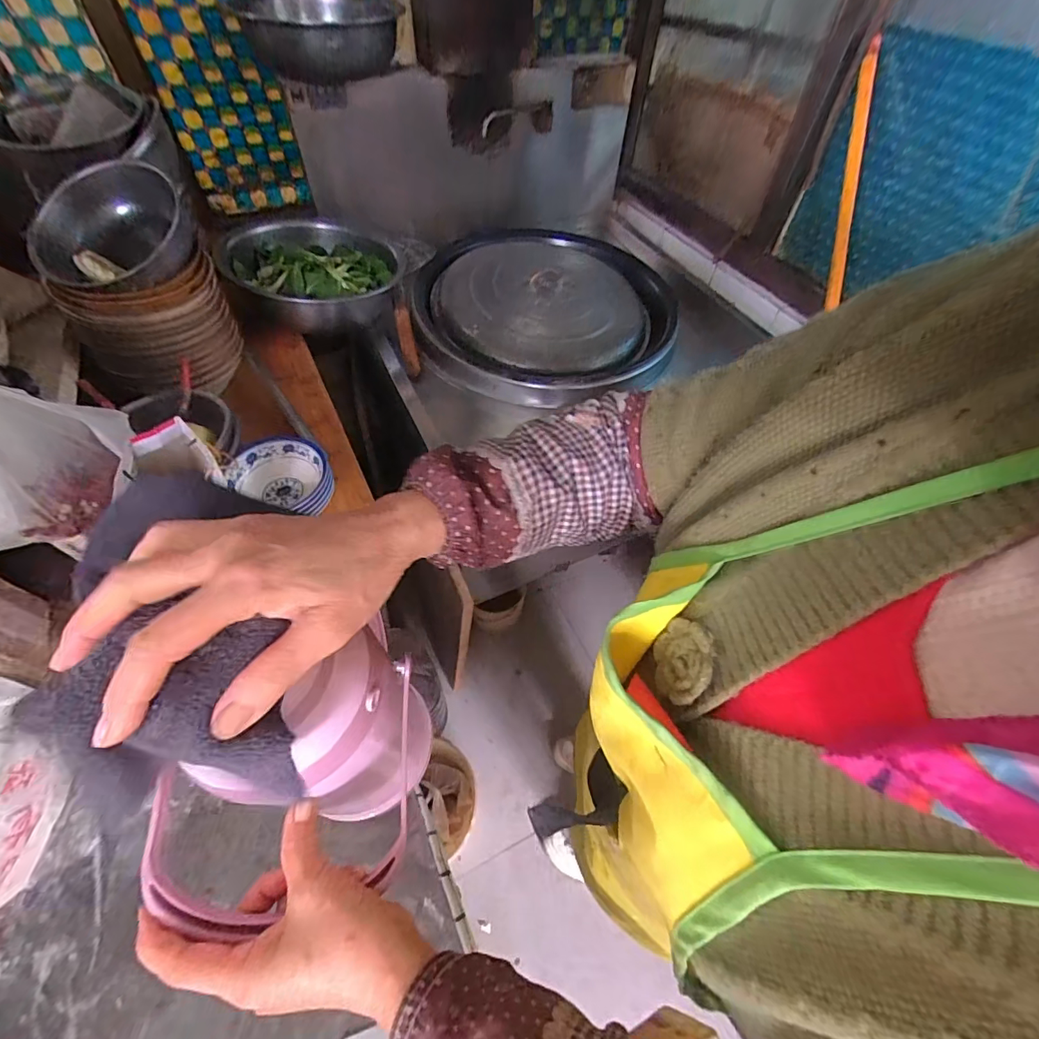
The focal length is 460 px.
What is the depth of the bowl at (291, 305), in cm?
103.7
